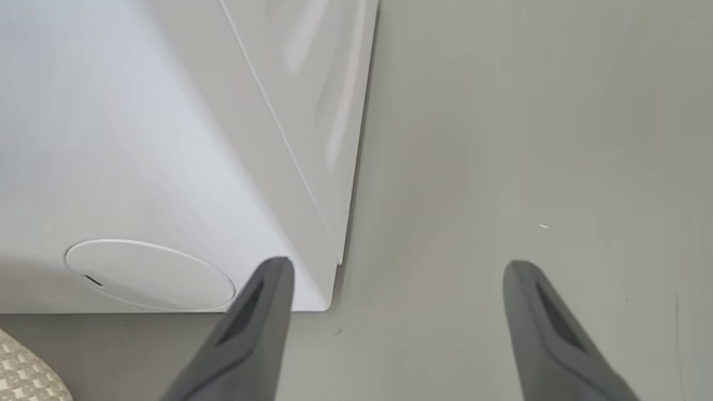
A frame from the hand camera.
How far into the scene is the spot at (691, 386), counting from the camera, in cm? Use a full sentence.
Measured from the camera, the spot at (691, 386) is 28.7 centimeters away.
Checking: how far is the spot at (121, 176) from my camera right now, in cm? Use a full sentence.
The spot at (121, 176) lies at roughly 23.6 centimeters from the camera.
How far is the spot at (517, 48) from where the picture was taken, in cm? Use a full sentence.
Along the camera's viewing axis, the spot at (517, 48) is 47.5 centimeters out.
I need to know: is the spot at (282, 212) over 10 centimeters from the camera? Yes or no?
yes
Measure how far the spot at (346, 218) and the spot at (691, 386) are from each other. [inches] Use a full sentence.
The distance separating the spot at (346, 218) and the spot at (691, 386) is roughly 9.5 inches.
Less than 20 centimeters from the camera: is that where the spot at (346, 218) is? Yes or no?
no
